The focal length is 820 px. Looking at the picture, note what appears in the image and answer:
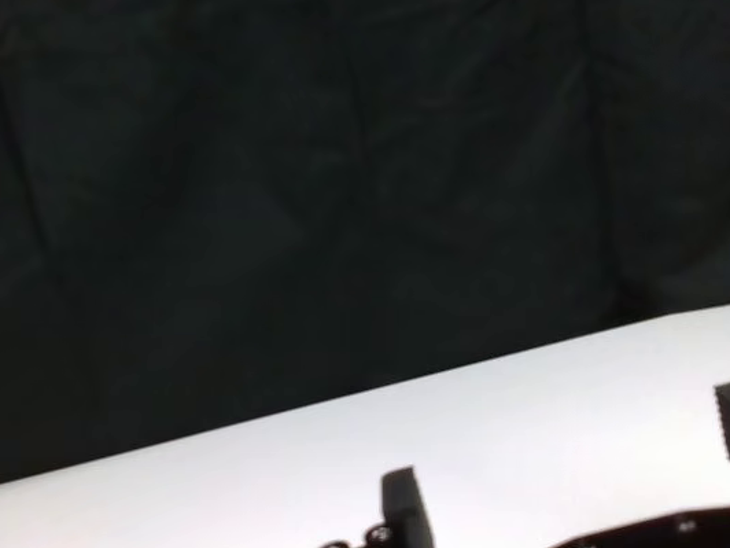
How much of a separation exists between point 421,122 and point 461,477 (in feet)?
0.760

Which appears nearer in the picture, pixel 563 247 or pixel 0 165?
pixel 0 165

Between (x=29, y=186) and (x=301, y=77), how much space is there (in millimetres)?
175

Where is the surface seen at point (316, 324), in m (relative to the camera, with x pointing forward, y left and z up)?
(0.562, 0.033, -0.035)

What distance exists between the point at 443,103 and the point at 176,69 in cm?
16.7

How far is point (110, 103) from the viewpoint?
0.498 metres

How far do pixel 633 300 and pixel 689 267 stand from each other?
46 mm

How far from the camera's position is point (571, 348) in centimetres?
58.2

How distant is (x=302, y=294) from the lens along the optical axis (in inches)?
21.79

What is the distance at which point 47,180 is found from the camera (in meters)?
0.502

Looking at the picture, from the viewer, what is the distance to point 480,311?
58.4cm

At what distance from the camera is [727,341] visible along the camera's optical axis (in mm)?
527

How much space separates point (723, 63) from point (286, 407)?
0.378 metres

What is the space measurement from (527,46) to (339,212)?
0.538ft

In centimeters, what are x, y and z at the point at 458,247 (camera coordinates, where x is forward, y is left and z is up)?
(56.7, -6.5, 1.8)

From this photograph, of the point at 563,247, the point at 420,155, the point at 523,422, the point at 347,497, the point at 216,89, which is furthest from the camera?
the point at 563,247

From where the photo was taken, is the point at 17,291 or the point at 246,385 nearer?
the point at 17,291

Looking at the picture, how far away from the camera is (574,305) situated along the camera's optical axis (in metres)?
0.602

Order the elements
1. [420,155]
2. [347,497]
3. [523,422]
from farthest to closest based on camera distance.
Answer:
1. [420,155]
2. [523,422]
3. [347,497]

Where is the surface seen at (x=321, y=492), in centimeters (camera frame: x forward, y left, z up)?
(44.6, 2.4, -11.9)

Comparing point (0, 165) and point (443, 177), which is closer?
point (0, 165)

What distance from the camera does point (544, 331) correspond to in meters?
0.601

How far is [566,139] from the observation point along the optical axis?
0.570 metres
